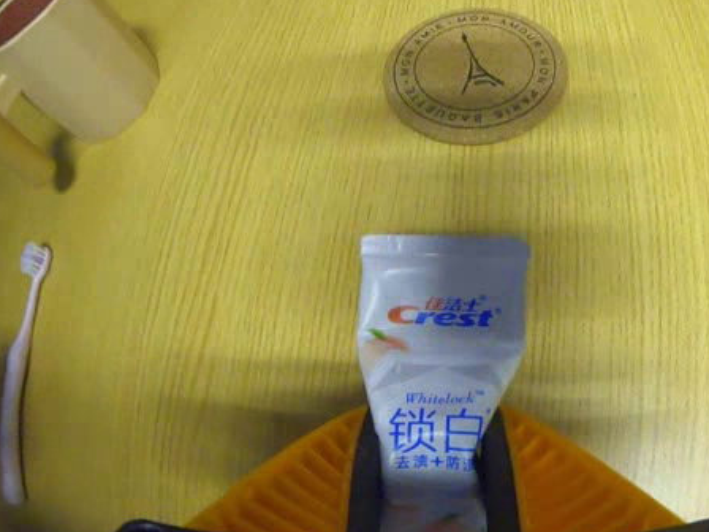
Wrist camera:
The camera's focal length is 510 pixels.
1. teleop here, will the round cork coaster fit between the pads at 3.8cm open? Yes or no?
no
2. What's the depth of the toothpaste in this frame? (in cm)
13.4cm
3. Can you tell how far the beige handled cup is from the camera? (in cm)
21.2cm
